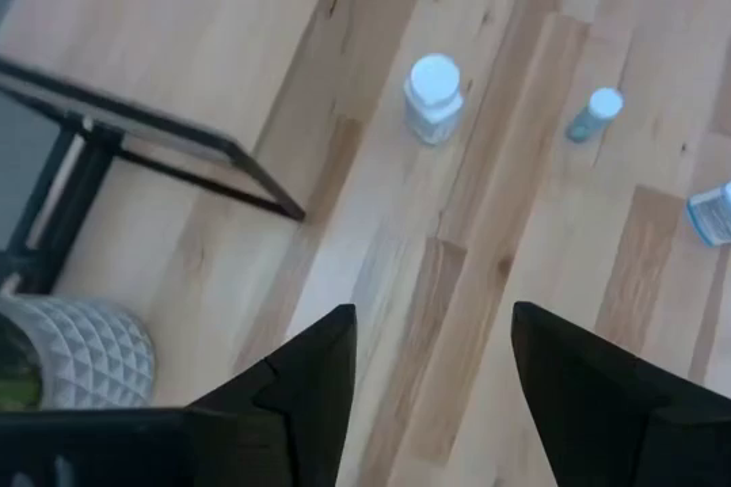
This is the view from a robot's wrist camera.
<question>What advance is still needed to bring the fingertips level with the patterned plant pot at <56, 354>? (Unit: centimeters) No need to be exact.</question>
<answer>Approximately 15 cm.</answer>
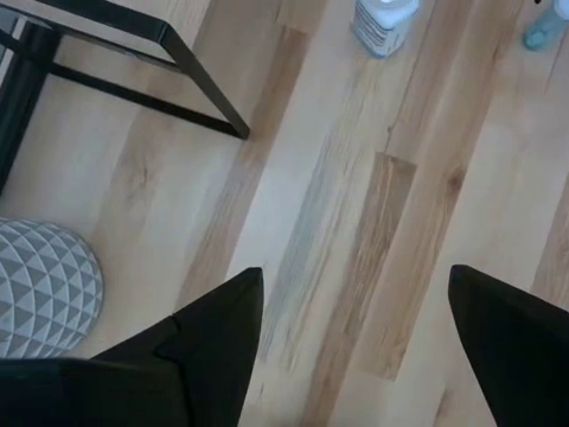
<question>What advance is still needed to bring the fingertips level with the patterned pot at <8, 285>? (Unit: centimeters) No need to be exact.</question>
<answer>Approximately 12 cm.</answer>
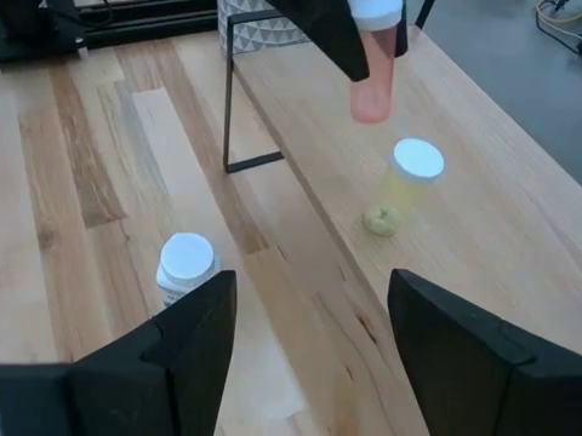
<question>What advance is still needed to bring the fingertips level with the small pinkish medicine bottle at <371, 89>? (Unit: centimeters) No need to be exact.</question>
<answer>Approximately 12 cm.</answer>
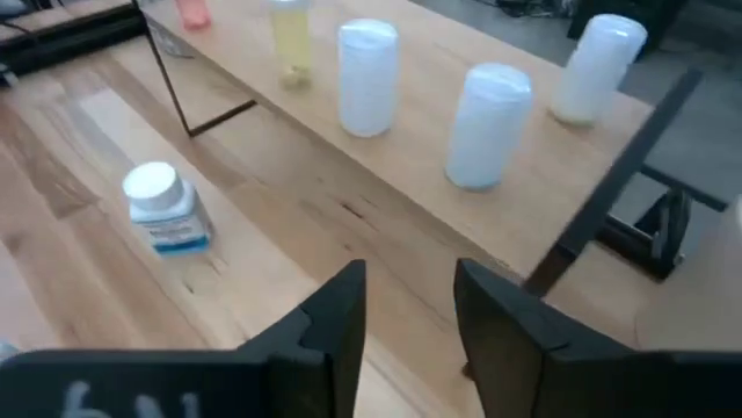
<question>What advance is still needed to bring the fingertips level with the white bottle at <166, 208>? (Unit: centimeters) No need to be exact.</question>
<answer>Approximately 18 cm.</answer>
